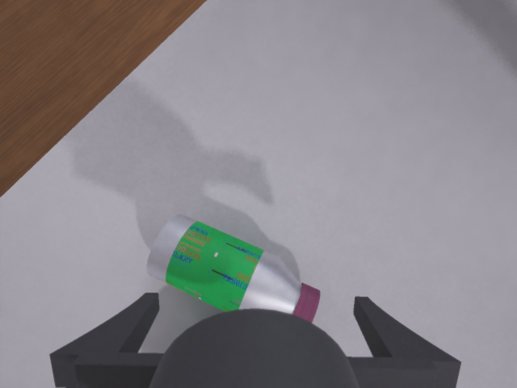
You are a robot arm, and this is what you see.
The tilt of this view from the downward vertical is 15 degrees.
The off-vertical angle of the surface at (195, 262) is 87 degrees.
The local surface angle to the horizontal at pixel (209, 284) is 25 degrees.
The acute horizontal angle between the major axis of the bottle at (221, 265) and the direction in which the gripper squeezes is 22 degrees.
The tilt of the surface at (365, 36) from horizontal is 0 degrees.
